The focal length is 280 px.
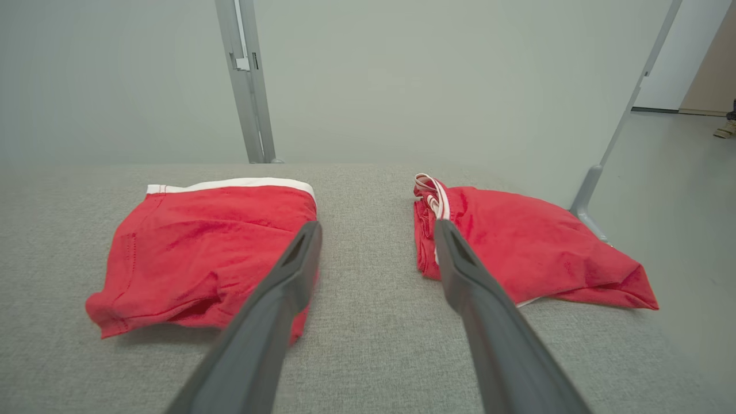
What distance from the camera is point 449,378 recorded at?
186 millimetres

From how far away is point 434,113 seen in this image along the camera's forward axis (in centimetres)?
73.4

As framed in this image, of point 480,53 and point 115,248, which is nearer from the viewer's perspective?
point 115,248

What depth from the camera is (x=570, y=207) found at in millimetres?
913

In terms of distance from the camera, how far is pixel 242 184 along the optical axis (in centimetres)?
28.0

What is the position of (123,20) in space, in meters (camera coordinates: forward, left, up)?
(0.580, 0.527, 0.400)

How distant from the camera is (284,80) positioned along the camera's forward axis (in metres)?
0.68

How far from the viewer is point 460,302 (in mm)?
82

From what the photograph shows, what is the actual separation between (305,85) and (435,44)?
0.32 metres

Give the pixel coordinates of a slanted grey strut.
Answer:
(624, 115)

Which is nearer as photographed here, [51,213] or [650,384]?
[650,384]

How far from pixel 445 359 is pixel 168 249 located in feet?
0.71

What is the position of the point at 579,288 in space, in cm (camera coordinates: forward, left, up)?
(24.6, -18.5, -7.3)

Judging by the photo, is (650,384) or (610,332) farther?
(610,332)

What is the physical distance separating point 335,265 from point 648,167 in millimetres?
2573

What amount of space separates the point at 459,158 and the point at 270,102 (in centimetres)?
52.6

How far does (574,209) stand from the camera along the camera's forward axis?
90.7 cm

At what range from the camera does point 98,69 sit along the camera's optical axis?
0.63m
